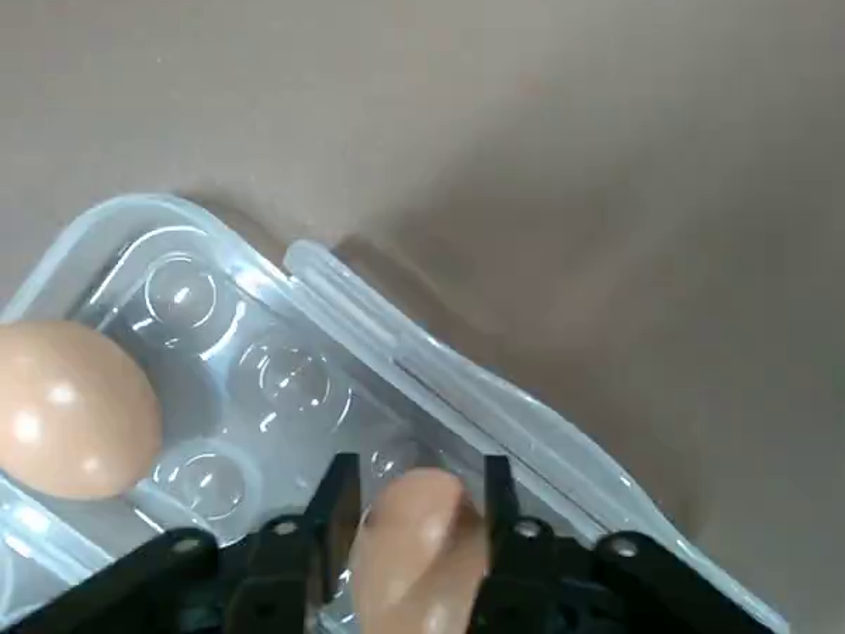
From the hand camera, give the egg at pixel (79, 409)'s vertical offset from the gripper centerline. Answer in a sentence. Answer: In the end effector frame, the vertical misalignment between the approach axis and the egg at pixel (79, 409) is 0.9 inches up.
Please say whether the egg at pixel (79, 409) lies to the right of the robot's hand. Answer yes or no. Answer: no
